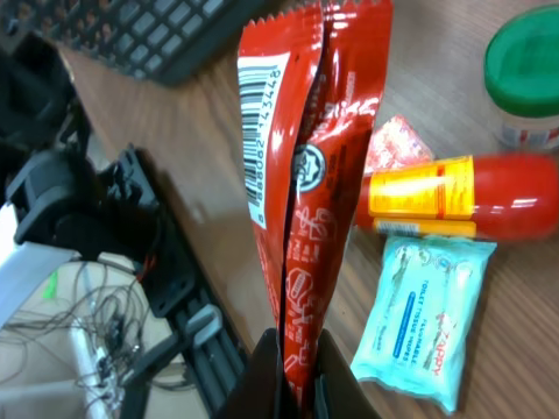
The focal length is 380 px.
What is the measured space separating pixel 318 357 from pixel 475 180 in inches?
8.24

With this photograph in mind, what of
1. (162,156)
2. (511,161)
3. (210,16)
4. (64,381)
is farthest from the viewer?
(64,381)

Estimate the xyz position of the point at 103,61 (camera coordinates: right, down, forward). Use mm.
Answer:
(-209, -177, 457)

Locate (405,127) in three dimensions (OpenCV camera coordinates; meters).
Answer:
(0.108, -0.070, 0.315)

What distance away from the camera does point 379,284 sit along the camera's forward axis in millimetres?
298

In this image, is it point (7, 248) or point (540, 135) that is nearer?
point (540, 135)

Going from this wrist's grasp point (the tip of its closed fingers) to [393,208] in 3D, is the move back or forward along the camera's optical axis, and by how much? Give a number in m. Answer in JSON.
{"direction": "forward", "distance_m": 0.178}

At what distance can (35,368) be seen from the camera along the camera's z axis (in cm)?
176.4

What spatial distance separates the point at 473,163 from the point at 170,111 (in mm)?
407

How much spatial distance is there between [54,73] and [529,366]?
1875 millimetres

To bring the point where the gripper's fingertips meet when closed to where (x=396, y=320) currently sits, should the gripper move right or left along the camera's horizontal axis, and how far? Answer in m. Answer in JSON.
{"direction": "right", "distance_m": 0.083}

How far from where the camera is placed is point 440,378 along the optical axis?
25.4 centimetres

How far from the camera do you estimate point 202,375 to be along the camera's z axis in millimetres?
367

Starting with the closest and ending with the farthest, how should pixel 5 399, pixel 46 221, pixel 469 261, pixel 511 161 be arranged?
pixel 511 161, pixel 469 261, pixel 46 221, pixel 5 399

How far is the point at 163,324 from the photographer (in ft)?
1.323

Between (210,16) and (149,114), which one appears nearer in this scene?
(210,16)

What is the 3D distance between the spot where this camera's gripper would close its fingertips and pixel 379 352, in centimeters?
21.0

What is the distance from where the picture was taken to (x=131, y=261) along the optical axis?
16.04 inches

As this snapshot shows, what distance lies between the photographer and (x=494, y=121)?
0.281 metres

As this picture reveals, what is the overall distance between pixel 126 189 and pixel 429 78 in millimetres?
374

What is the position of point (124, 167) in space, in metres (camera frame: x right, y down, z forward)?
(-0.206, -0.056, 0.511)

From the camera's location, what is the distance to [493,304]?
27.1 centimetres

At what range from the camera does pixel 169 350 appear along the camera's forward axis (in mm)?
372

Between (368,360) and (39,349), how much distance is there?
6.496 ft

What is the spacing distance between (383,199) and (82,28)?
0.369 meters

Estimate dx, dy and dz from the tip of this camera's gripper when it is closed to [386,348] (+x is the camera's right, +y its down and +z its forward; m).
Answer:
(0.075, 0.069, 0.181)
